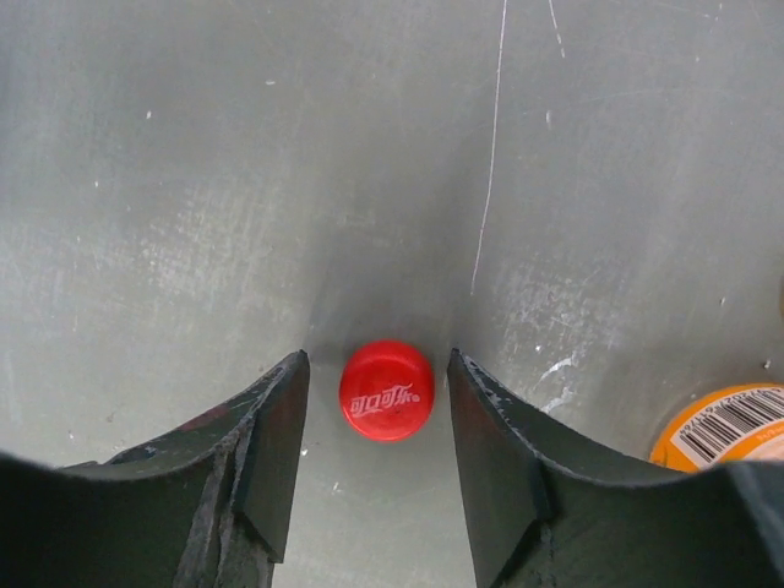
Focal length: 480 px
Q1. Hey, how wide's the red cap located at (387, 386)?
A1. ~2.9 centimetres

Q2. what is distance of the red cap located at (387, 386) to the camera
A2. ~14.3 centimetres

